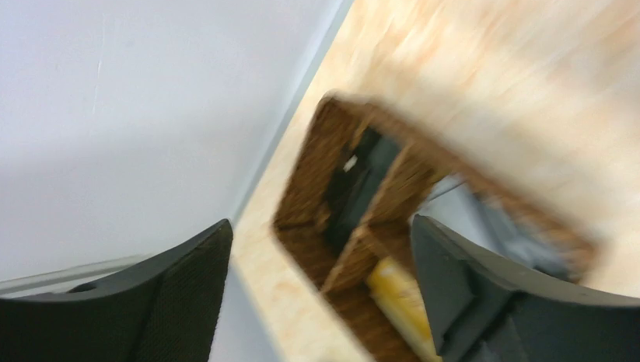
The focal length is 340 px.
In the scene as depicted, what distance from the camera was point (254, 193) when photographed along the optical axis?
56.4 cm

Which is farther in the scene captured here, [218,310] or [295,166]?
[295,166]

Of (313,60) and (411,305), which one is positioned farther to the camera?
(313,60)

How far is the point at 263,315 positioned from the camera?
0.559m

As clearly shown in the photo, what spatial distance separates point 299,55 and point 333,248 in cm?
25.5

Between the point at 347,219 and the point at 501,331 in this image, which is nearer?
the point at 501,331

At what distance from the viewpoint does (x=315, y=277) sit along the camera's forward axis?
371 millimetres

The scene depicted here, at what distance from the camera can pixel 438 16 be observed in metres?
0.328

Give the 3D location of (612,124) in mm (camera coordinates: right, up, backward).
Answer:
(213, 41, -238)

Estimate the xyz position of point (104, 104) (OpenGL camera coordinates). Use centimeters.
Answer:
(-23.2, 8.2, -36.3)

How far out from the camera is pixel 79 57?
0.323 metres

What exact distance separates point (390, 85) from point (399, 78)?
0.48 inches

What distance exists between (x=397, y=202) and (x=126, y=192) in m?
0.361

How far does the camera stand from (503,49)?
28.8 centimetres

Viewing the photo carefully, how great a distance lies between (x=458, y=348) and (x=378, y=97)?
32.0 cm

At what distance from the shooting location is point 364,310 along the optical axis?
35.4 centimetres

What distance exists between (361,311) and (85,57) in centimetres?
37.3

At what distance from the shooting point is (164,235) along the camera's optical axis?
1.852ft

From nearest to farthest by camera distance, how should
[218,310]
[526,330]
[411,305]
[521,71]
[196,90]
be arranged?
[526,330], [218,310], [521,71], [411,305], [196,90]

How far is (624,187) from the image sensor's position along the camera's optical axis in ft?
0.770

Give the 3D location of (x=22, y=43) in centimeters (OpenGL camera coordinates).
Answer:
(-26.0, 12.0, -29.7)

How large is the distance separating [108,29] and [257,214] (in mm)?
328

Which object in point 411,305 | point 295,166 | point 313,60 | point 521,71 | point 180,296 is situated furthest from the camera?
point 313,60
